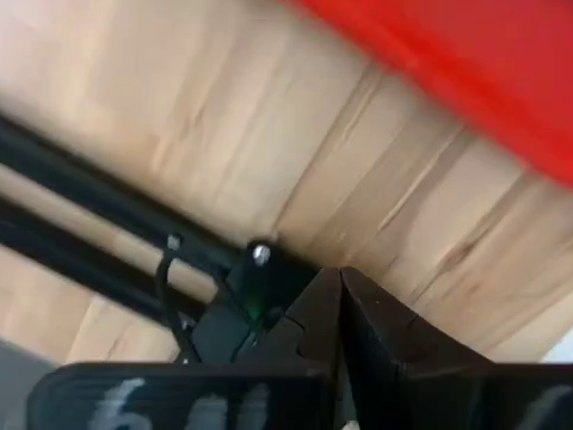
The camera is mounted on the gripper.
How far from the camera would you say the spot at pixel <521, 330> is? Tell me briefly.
Depth: 24.0 cm.

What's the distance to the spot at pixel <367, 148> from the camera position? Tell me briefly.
Around 20.4 cm.

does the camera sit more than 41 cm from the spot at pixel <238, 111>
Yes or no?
no

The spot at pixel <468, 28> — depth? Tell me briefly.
Approximately 17.1 cm.

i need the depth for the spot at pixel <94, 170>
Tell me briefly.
Approximately 22.9 cm.

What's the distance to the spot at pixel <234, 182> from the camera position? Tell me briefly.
Around 22.4 cm.

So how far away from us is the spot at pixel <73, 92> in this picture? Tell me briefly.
21.4 cm from the camera.

